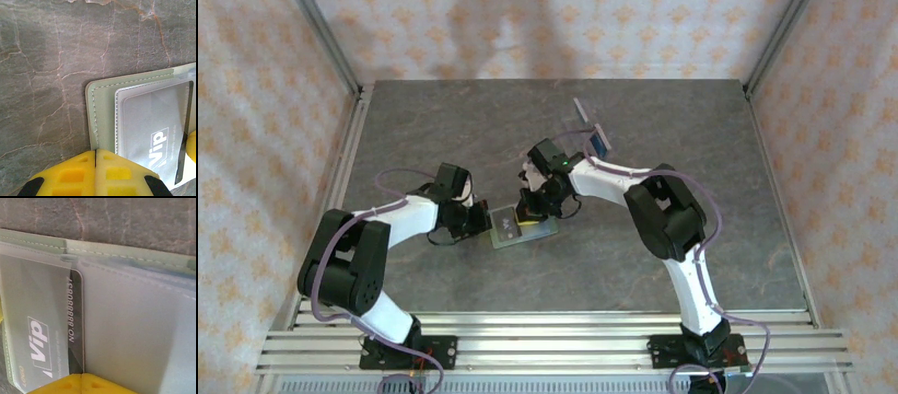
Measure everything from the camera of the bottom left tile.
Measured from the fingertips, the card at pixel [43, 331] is 32 mm away.
